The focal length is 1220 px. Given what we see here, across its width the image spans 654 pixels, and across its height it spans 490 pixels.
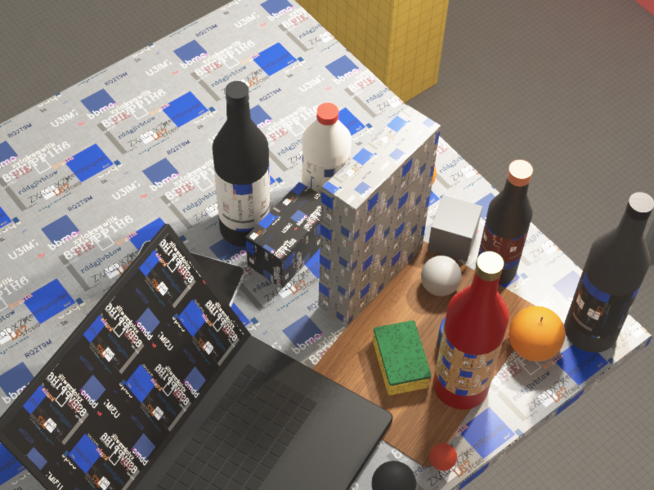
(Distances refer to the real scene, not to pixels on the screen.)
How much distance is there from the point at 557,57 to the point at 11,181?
5.716 feet

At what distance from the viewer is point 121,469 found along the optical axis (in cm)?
152.4

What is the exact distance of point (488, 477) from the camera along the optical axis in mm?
2489

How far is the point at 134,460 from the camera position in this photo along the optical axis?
153.8 centimetres

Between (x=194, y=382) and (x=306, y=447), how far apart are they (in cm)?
17.0

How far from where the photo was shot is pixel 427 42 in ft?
9.550

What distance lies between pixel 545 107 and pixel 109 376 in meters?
1.820

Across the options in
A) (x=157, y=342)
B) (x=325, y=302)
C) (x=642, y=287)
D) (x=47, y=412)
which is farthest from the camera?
(x=642, y=287)

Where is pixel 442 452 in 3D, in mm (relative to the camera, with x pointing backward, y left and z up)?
(-1553, -148, -265)

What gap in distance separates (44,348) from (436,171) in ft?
2.030

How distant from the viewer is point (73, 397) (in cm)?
146.8

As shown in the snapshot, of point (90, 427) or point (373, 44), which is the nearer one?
point (90, 427)

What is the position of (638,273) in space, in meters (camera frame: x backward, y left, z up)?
(-1.529, -0.392, -0.036)

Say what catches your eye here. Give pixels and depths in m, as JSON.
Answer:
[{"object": "box", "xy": [375, 214], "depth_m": 1.529}, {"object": "sponge", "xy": [401, 358], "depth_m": 1.630}]

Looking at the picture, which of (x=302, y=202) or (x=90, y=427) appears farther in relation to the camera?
(x=302, y=202)

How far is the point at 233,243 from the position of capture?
176.8 cm

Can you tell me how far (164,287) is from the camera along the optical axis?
1.560 m

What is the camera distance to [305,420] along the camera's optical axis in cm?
160.0
